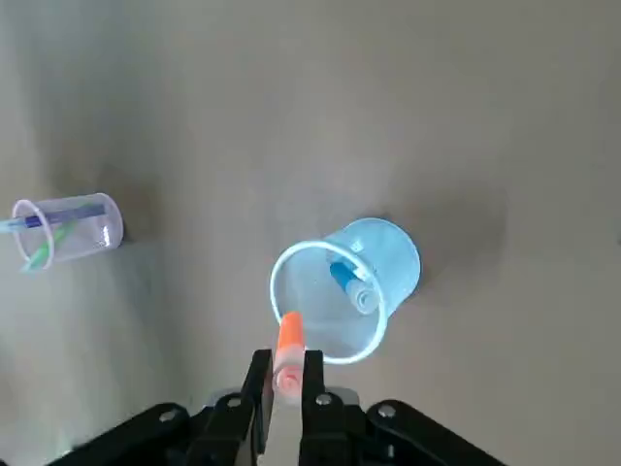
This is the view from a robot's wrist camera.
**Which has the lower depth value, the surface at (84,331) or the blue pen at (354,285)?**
Pretty sure it's the blue pen at (354,285).

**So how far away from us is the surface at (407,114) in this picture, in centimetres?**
Close to 29.2 cm.

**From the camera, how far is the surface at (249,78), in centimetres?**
About 35.6 cm.

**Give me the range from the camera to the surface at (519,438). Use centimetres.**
I'd say 30.9 cm.

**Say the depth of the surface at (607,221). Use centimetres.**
24.5 cm from the camera.

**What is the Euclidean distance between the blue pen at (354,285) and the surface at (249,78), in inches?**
About 8.8 in apart.

